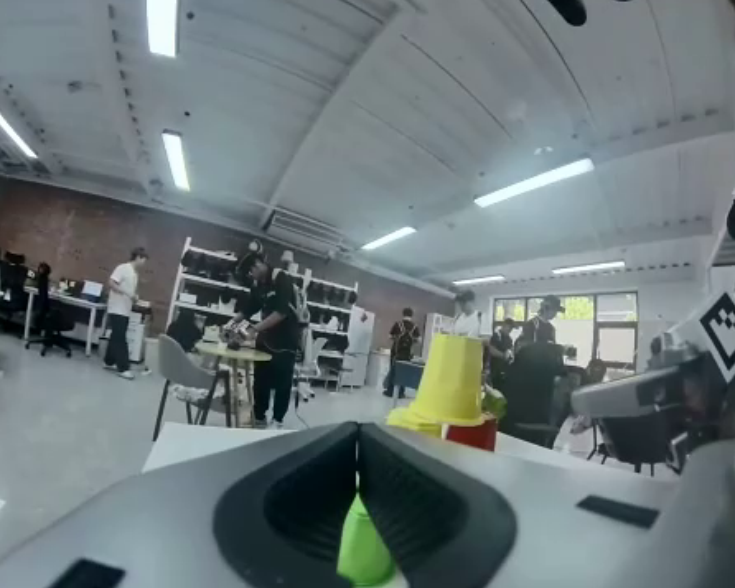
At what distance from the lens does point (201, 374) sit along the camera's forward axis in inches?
48.83

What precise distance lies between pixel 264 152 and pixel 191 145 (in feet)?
3.118

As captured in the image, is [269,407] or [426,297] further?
[426,297]

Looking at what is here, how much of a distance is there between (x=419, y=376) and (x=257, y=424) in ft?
5.194

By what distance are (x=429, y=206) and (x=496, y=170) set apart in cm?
111.7

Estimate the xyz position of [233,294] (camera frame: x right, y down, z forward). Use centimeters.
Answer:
(-204.4, -1.2, 350.4)

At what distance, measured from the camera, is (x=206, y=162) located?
272.6 centimetres

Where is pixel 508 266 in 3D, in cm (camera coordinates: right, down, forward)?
(285.8, -58.2, 473.1)

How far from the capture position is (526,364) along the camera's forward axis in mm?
1311

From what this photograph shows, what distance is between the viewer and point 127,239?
10.083ft

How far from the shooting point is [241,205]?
12.680ft

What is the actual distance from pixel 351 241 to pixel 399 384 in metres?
3.243

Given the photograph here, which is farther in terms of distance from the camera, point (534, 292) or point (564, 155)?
point (534, 292)

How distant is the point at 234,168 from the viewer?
9.493ft

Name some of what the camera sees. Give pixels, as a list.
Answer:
- top cup (452, 378)
- green cup (365, 542)

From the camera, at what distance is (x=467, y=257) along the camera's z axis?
498.5 cm

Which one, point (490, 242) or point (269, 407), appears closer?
point (269, 407)

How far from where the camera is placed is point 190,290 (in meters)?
3.391
